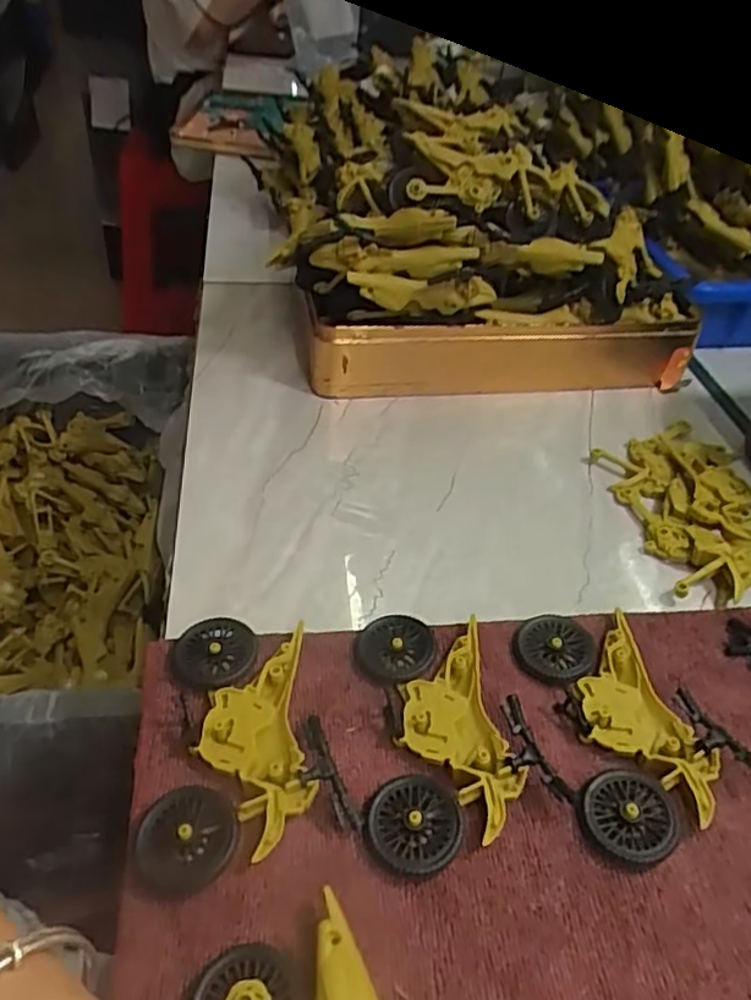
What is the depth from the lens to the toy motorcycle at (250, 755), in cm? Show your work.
Edge pixels: (130, 863), (342, 778)
Physical span parallel to the image plane ≈ 9.6 cm
Span in pixels = √((342 - 130)² + (863 - 778)²) = 228 px
Focal length ≈ 710 px
Distance from the camera = focal length · physical span / span in pixels = 710 · 9.6 / 228 = 29.9 cm
